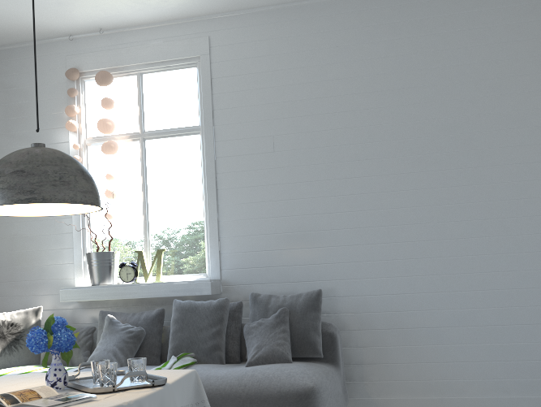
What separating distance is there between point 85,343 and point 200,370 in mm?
1424

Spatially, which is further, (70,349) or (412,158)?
(412,158)

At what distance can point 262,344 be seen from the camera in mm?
5586

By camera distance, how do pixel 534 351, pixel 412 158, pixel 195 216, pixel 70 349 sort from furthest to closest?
pixel 195 216 → pixel 412 158 → pixel 534 351 → pixel 70 349

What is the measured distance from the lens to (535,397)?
581 cm

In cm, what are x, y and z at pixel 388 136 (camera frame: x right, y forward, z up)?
(102, 632, 58)

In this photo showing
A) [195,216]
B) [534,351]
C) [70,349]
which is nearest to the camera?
[70,349]

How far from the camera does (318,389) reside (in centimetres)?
499

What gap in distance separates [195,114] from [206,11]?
930mm

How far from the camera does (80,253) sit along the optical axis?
6.92m

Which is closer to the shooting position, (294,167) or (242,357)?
(242,357)

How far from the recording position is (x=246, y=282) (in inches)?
256

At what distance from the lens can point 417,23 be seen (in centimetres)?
635

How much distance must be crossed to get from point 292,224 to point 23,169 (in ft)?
11.3

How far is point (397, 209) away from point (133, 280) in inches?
96.6

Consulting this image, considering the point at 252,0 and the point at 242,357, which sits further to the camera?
the point at 252,0

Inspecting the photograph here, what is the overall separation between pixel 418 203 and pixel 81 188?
3.55m

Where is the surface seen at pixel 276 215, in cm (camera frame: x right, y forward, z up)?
(5, 650, -11)

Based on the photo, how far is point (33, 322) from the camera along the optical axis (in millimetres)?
6535

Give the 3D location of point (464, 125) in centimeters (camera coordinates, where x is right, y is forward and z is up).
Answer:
(165, 618, 66)

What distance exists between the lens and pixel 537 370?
19.2 feet

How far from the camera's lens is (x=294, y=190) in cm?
648

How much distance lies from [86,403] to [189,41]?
4523 millimetres
